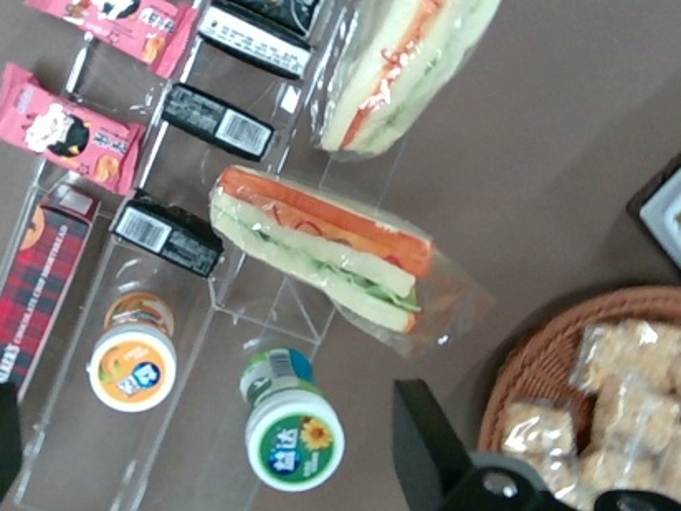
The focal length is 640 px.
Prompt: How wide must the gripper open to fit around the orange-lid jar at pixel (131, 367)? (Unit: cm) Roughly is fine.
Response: About 5 centimetres.

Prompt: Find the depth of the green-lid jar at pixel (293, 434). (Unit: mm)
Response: Approximately 355 millimetres.

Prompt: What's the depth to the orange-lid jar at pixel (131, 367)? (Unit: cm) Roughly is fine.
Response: Depth: 40 centimetres.

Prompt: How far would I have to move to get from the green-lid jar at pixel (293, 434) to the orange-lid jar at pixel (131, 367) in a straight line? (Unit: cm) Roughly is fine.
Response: That's roughly 11 centimetres.

